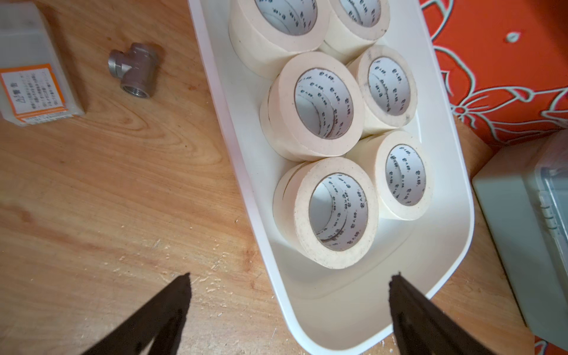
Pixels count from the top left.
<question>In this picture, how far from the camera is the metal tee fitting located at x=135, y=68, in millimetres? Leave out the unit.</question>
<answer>204</answer>
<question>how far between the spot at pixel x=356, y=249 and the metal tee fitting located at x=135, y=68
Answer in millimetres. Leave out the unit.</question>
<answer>288</answer>
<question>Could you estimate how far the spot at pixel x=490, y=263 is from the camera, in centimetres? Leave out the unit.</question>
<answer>45.5</answer>
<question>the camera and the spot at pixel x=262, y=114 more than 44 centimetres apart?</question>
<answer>no</answer>
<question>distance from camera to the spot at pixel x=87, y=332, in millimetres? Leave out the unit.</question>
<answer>185</answer>
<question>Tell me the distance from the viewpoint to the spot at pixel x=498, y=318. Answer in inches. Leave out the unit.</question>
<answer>17.5</answer>
